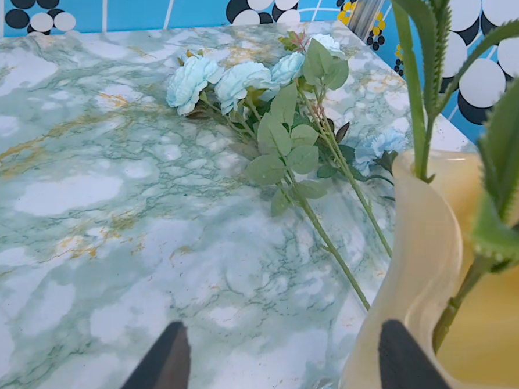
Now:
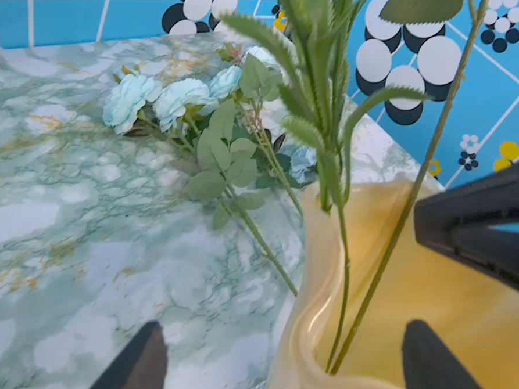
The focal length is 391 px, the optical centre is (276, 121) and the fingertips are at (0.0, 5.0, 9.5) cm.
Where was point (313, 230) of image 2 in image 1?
[411, 206]
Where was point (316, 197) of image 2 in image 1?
[410, 168]
